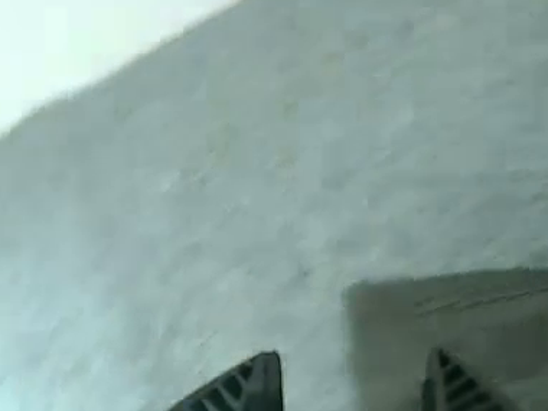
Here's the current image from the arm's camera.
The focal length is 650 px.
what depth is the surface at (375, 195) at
37.9 centimetres.
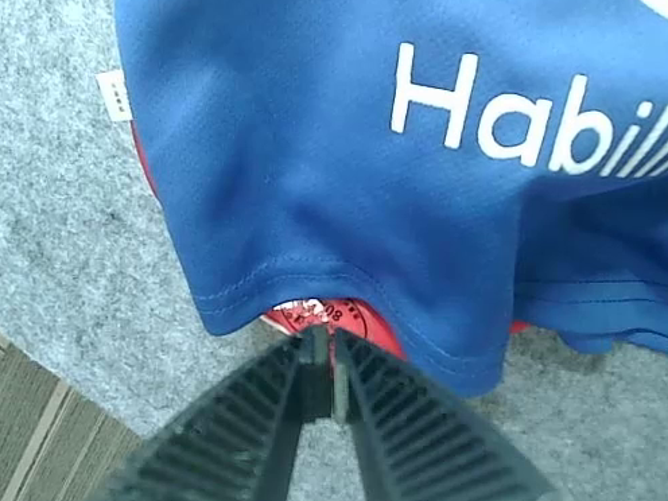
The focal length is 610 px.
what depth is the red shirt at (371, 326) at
20.3 centimetres.
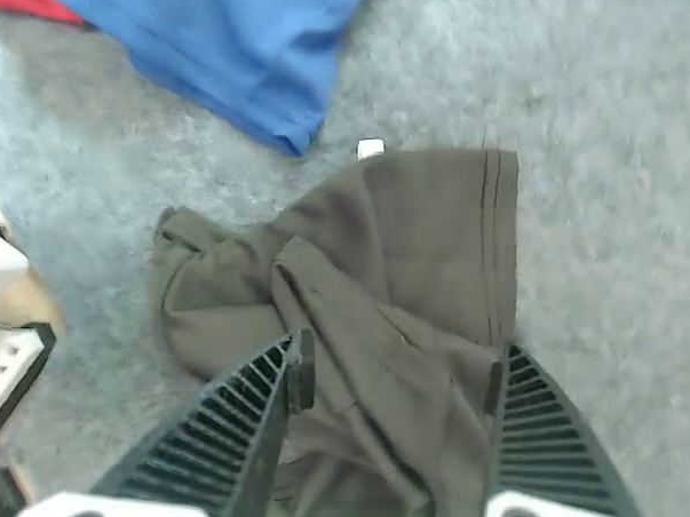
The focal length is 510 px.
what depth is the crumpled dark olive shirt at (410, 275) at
28.7 centimetres.
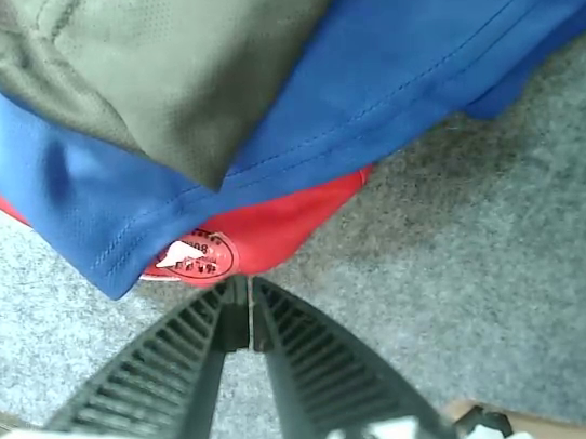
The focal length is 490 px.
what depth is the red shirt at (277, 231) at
20.2 centimetres.
